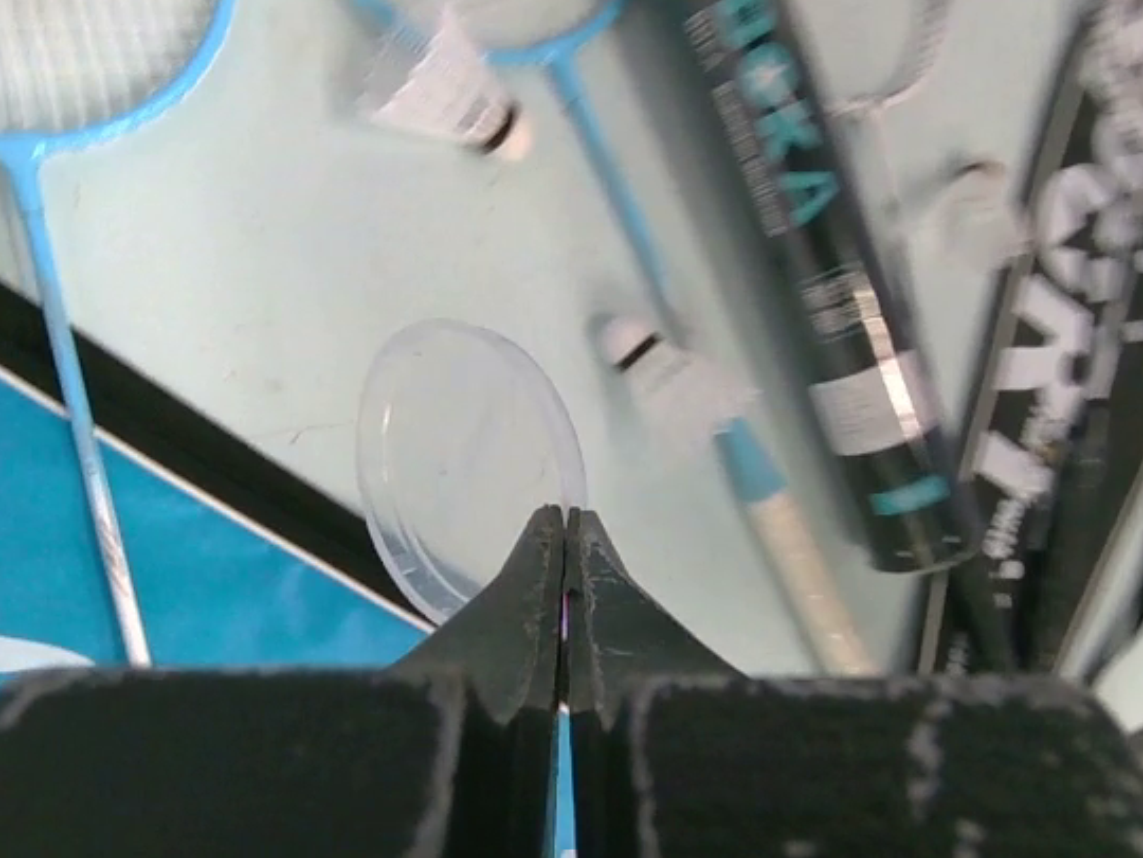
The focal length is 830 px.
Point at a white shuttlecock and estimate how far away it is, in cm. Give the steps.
Pixel: (430, 85)
Endpoints: (401, 131), (491, 71)
Apparent size = sqrt((491 - 401)**2 + (131 - 71)**2) = 108 px
Real size ~ 4.7 cm
Depth = focal length * real size / apparent size = 830 * 4.7 / 108 = 36.1 cm
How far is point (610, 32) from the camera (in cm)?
43.5
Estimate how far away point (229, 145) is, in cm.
34.8
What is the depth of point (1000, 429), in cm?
54.5
